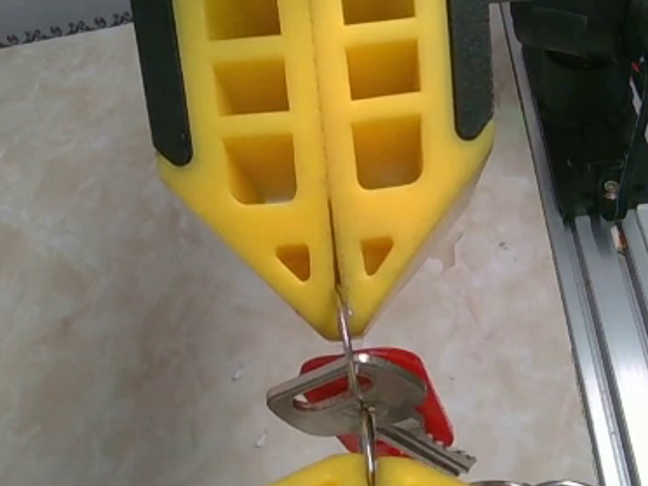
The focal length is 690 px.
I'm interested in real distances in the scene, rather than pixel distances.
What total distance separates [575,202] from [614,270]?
0.057 metres

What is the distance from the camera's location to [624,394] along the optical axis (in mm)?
385

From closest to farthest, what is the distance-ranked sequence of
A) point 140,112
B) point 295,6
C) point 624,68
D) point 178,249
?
point 295,6
point 624,68
point 178,249
point 140,112

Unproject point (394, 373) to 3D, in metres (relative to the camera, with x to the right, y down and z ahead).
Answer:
(0.012, 0.022, 0.113)

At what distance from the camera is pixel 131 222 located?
0.573m

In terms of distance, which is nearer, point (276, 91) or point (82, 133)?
point (276, 91)

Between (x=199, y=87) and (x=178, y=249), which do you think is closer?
(x=199, y=87)

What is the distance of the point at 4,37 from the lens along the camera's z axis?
2.870 feet

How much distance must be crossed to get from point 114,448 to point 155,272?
0.453 feet

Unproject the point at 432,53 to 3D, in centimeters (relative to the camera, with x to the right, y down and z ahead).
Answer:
(1.6, -2.8, 9.9)

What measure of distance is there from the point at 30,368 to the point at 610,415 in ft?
1.303

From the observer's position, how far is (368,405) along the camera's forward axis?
0.386ft

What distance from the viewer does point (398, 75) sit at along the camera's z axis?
4.15 inches

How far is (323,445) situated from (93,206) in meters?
0.308

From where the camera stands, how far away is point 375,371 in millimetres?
112

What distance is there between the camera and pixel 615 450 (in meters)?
0.369

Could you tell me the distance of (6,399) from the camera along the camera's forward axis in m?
0.496

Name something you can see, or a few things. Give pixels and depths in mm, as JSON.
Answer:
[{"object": "keys", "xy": [361, 399], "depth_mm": 116}]
